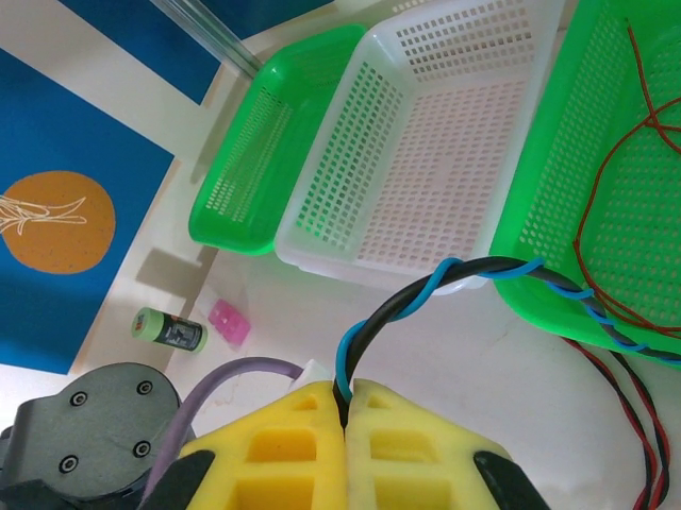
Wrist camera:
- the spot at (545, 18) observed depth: 0.40 meters
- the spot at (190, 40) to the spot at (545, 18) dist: 0.61 meters
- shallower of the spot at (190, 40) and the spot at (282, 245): the spot at (282, 245)
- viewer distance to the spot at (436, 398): 0.41 meters
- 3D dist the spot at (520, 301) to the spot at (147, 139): 0.67 meters
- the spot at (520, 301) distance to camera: 0.31 meters
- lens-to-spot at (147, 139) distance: 0.72 meters
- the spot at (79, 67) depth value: 0.64 meters
